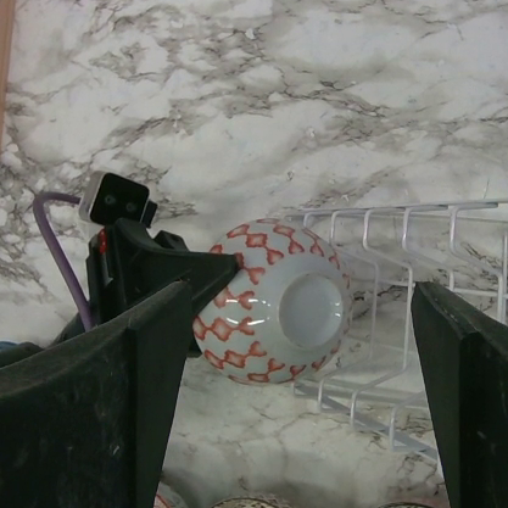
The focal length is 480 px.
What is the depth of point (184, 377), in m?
0.471
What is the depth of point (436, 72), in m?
0.424
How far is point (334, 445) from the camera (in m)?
0.427
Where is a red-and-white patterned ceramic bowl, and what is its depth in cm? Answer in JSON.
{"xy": [277, 324], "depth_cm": 28.2}
